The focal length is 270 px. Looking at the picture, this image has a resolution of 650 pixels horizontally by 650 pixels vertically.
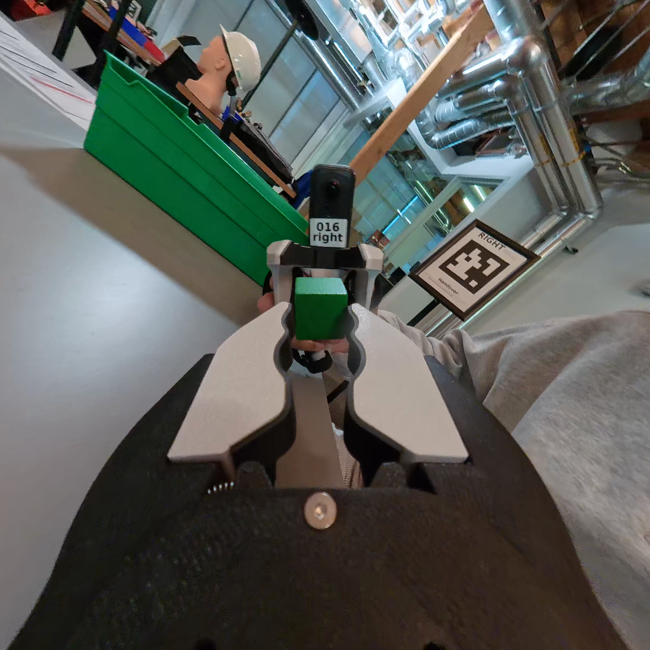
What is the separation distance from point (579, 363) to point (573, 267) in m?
3.062

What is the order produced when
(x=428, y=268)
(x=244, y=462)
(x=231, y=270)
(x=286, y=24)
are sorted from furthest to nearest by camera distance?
1. (x=286, y=24)
2. (x=428, y=268)
3. (x=231, y=270)
4. (x=244, y=462)

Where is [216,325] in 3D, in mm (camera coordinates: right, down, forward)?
(-102, 1, 257)

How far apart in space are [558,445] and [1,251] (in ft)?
1.412

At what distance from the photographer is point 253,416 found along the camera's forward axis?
7.2 centimetres

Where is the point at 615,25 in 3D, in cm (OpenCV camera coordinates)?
(227.1, -234.0, 213.1)

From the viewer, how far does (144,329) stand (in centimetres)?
19.2

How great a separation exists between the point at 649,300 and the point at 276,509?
3.031 m

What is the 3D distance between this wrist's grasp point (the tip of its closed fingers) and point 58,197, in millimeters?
255

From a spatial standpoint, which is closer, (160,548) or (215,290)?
(160,548)

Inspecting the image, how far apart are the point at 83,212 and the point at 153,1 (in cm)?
620.7

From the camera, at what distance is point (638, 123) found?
8.096 ft

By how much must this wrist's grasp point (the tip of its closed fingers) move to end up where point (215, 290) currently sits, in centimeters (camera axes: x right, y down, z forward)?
(-11.9, -2.8, 15.8)

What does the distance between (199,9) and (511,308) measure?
23.745 ft

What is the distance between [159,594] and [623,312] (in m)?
0.423

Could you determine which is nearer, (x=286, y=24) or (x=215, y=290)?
(x=215, y=290)

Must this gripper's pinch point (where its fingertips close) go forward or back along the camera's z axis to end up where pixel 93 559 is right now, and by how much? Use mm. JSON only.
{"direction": "back", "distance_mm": 97}

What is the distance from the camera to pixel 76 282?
17.9 centimetres

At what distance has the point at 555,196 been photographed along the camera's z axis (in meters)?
2.632

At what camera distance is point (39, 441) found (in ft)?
0.365

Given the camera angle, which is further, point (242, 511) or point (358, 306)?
point (358, 306)

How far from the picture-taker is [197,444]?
0.215 ft

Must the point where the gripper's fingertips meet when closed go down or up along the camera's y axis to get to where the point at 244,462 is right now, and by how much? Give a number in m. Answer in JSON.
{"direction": "down", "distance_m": 0.042}

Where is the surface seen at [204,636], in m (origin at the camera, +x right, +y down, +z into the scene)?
(-0.017, 0.043, 0.037)

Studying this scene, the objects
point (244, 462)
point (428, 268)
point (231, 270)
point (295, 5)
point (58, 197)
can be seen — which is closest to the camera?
point (244, 462)

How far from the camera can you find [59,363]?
5.42 inches

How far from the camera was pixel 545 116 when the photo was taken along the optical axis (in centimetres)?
206.9
